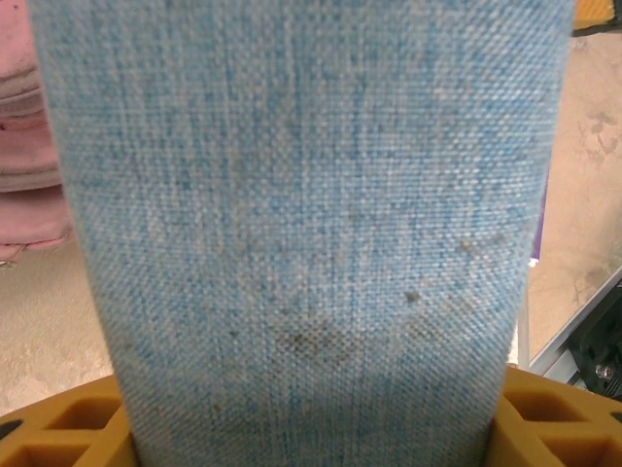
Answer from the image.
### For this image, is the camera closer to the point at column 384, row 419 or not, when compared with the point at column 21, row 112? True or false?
true

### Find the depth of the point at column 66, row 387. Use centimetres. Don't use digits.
eighteen centimetres

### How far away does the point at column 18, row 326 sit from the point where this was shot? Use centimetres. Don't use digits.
seventeen centimetres

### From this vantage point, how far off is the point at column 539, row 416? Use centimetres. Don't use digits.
seven centimetres

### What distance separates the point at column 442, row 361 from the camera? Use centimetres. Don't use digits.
five centimetres

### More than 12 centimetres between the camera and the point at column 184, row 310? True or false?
false

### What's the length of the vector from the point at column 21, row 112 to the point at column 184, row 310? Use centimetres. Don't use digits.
ten centimetres

